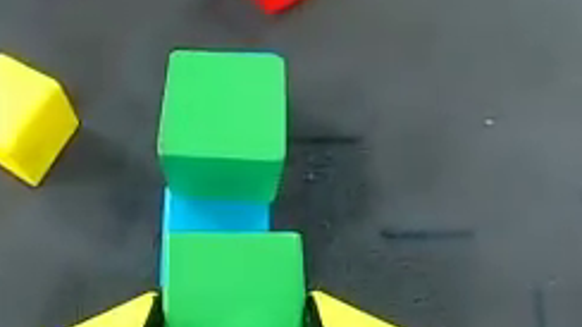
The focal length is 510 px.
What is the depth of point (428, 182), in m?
0.178
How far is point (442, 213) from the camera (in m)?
0.172
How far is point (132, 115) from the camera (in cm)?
18.8
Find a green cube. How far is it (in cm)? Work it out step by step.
Pixel: (232, 290)
Endpoints: (163, 301), (304, 301)
Span in pixels = 304 - 163 = 141 px
Real span: about 2.8 cm
Depth = focal length * real span / span in pixels = 510 * 2.8 / 141 = 10.1 cm
